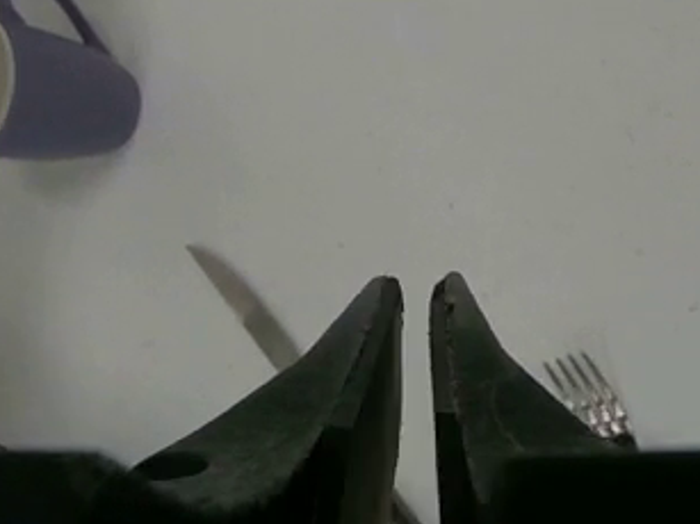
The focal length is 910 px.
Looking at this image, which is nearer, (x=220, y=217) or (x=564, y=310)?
(x=564, y=310)

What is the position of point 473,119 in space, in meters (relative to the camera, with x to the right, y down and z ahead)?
(0.063, -0.072, 0.450)

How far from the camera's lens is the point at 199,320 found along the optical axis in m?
0.568

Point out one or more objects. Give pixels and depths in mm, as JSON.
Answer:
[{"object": "lavender mug", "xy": [37, 92], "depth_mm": 537}]

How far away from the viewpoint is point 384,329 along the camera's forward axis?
0.384 ft

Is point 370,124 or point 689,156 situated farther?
point 370,124

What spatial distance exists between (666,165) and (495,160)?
0.287 ft

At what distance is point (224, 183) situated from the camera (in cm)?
55.6

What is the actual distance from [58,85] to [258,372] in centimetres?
20.8

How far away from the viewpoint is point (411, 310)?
12.5 cm

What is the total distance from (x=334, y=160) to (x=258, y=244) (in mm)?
72

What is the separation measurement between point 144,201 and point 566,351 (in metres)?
0.305

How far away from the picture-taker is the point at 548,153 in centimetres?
42.5

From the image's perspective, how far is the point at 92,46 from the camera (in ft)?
1.970

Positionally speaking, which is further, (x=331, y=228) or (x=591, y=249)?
(x=331, y=228)

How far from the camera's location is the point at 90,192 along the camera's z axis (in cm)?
63.2

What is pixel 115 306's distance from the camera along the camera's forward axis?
2.017ft

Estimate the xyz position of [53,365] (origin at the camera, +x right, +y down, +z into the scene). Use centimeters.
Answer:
(-20.2, 7.0, 65.2)
